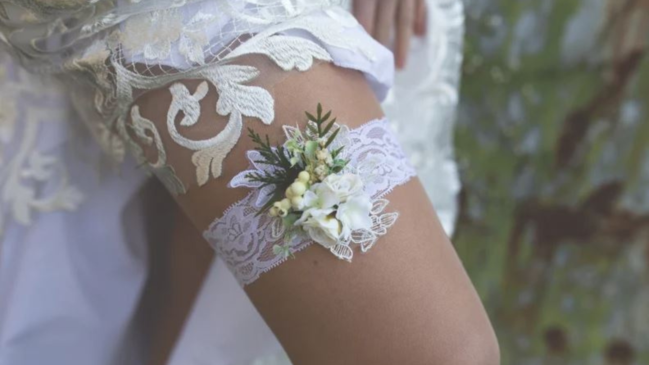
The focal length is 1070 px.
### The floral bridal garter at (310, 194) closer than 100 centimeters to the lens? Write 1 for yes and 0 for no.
1

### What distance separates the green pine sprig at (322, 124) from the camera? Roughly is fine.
83 centimeters.

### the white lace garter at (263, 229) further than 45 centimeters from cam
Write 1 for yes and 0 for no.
1

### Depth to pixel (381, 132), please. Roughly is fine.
86 centimeters.

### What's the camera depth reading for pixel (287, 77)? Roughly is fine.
83 centimeters.

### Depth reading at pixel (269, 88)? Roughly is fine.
83 centimeters.

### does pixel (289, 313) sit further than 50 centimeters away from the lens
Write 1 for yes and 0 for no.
1

